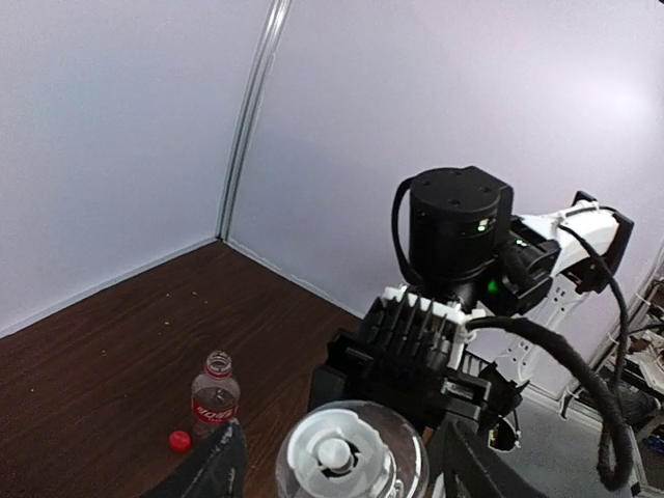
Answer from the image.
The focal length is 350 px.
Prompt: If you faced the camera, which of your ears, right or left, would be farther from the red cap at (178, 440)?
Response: Left

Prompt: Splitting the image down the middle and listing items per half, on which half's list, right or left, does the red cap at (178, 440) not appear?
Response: Right

